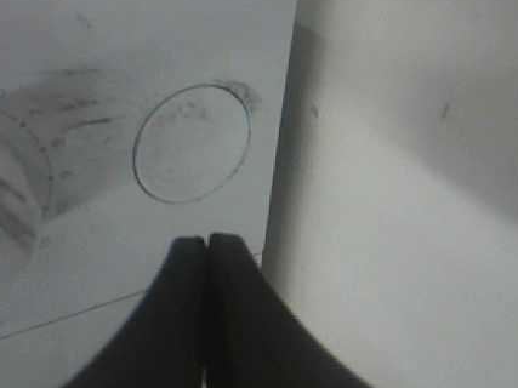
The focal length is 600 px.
is the round button near column 193, row 143 over 6 centimeters wide
[a] Yes
[b] No
b
Please report the distance between the lens and the round button near column 193, row 143.
[a] 16.3 centimeters
[b] 7.6 centimeters
a
